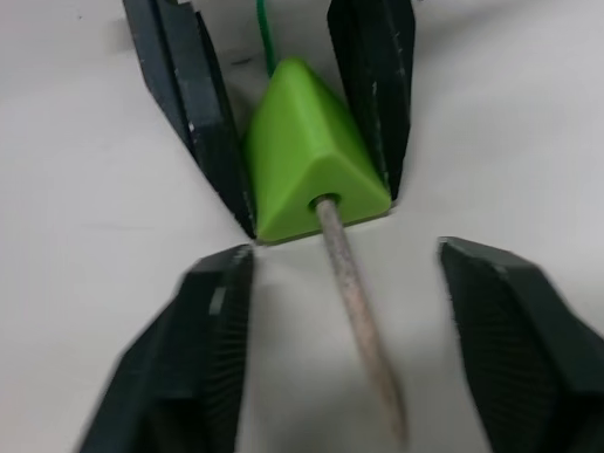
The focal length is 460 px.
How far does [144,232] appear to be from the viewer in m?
0.11

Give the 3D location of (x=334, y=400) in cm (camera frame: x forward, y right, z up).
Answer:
(9.3, 0.7, -3.5)

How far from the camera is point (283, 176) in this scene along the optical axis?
0.10m

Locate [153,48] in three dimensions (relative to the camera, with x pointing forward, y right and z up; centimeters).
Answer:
(9.5, -3.1, 3.7)

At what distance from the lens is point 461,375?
3.65 inches

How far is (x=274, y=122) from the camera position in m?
0.10

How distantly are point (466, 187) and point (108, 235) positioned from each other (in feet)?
0.29

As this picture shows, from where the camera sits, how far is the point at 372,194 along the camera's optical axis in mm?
102

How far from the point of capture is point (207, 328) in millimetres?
71

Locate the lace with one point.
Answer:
(362, 310)

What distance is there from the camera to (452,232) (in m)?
0.11

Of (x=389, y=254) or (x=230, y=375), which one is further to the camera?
(x=389, y=254)

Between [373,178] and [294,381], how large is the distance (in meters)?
0.05

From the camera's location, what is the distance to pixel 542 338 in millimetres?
65

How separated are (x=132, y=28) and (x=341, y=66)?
4.9 cm

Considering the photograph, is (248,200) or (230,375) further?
(248,200)

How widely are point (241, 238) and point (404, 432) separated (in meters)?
0.06
